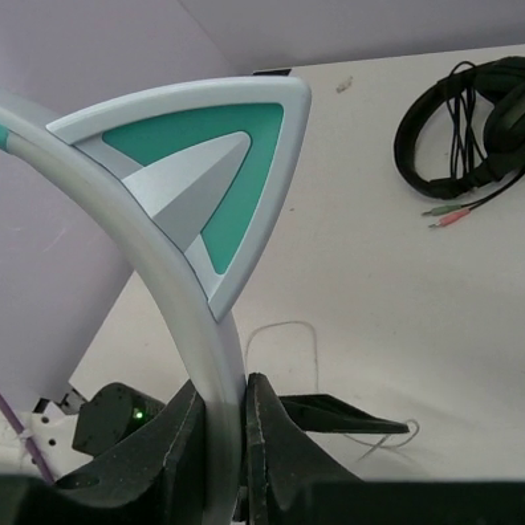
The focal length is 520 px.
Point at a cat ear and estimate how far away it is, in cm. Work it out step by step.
Location: (204, 153)
Opposite edges: (146, 211), (295, 79)
Apparent span = √((295 - 146)² + (211 - 79)²) = 199 px
True span ≈ 3.9 cm
Depth = focal length · true span / apparent span = 520 · 3.9 / 199 = 10.2 cm
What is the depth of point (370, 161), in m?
0.722
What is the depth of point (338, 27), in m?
0.796
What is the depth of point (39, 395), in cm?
95.8
